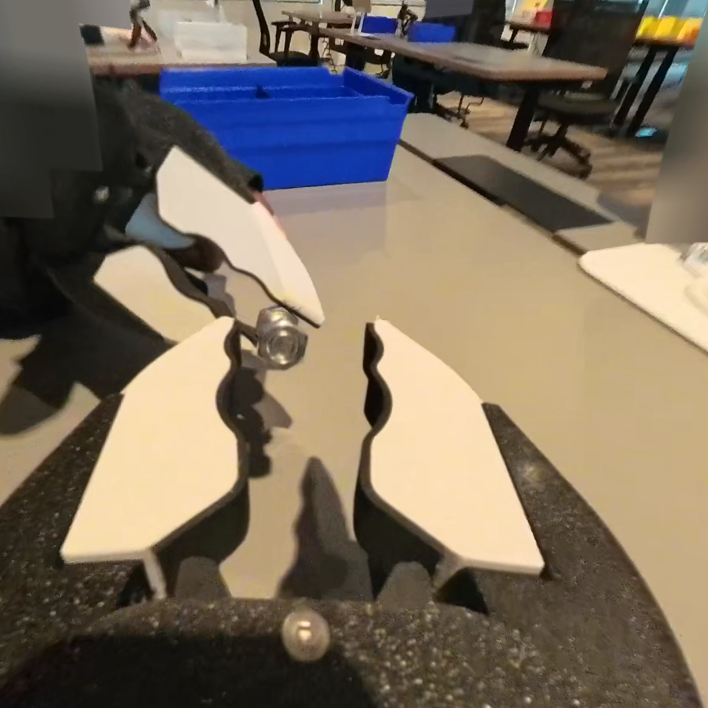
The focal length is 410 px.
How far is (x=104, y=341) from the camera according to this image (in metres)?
0.270

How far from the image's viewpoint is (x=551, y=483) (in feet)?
0.254

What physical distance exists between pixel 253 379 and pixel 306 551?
115 millimetres

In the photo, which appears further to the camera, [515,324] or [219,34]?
[219,34]

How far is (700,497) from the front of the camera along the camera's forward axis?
24.8 centimetres

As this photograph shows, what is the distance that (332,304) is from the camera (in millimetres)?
337

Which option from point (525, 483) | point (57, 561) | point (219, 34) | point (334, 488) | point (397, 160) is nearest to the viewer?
point (57, 561)

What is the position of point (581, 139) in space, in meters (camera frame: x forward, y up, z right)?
(4.018, 1.965, 2.034)

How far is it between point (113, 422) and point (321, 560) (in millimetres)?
141

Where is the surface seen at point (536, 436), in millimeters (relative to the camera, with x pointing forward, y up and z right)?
(263, -49, 107)

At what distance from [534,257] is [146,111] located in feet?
1.271

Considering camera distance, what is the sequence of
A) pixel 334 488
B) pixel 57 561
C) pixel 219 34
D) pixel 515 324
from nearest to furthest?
1. pixel 57 561
2. pixel 334 488
3. pixel 515 324
4. pixel 219 34

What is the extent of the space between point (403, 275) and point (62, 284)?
28.3 cm

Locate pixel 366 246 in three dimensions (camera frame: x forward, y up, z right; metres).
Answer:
(0.419, 0.110, 0.009)

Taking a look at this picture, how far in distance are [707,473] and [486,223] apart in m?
0.318

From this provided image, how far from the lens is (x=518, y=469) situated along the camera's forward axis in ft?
0.259

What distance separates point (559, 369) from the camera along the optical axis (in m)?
0.312

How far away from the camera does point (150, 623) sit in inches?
1.85

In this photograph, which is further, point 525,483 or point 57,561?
point 525,483

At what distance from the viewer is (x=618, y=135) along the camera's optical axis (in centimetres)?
430.7

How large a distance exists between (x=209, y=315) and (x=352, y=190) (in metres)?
0.415

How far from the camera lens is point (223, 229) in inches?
6.26
